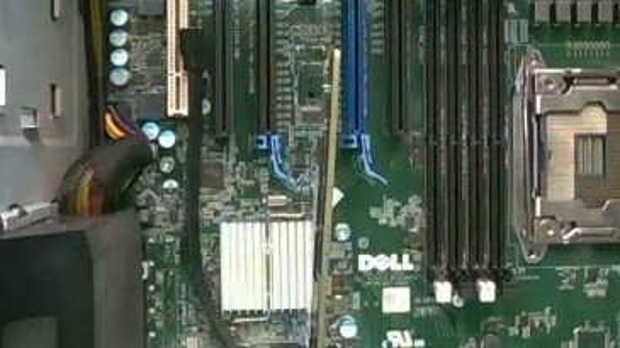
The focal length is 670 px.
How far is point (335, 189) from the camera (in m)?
0.32
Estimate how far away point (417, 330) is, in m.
0.32
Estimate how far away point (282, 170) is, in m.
0.32
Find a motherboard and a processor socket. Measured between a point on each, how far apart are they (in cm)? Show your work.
Motherboard: pixel (532, 180), depth ≈ 31.8 cm
Processor socket: pixel (588, 128), depth ≈ 32.1 cm
Offset across the image ≈ 3.8 cm
Depth offset = 32.1 - 31.8 = 0.3 cm
Straight-line distance = √(offset across the image² + depth offset²) = √(3.8² + 0.3²) = 3.8 cm
